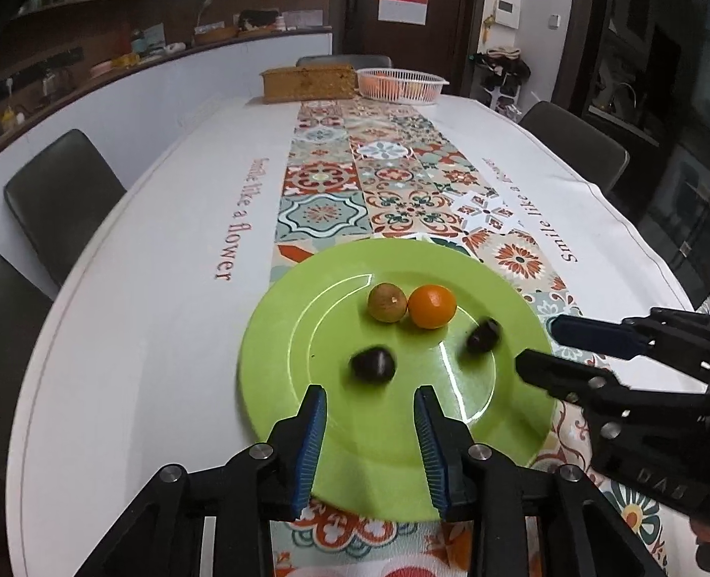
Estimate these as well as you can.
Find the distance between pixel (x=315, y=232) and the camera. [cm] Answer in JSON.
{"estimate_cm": 30.6}
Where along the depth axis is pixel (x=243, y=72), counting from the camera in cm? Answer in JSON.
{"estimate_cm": 131.9}
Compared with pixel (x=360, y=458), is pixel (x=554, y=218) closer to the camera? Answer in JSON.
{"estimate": false}
